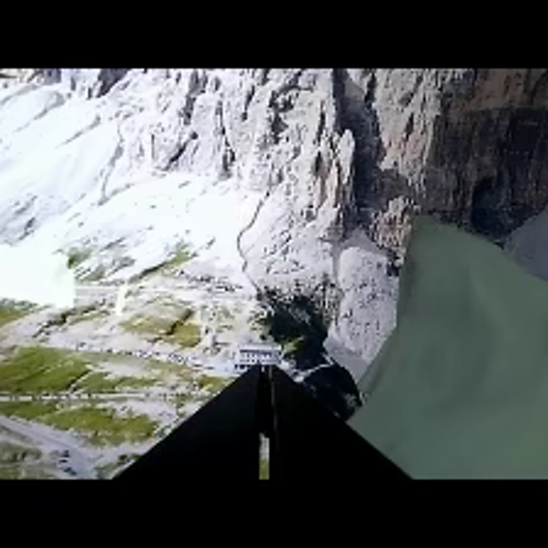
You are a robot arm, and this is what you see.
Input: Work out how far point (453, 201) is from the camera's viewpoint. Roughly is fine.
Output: Point (453, 201) sits 45 cm from the camera.
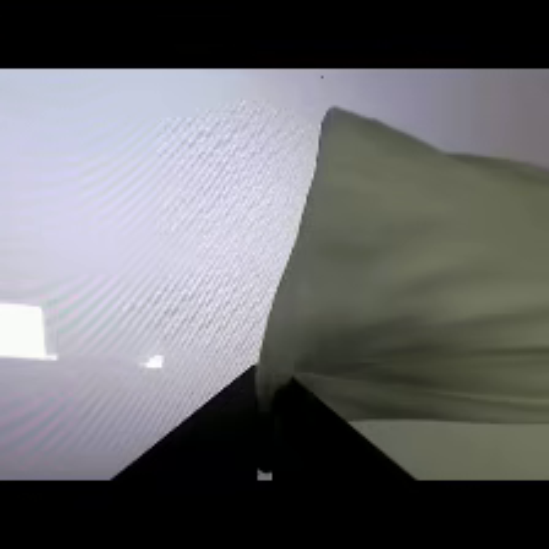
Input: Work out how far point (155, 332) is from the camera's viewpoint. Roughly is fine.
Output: Point (155, 332) sits 25 cm from the camera.
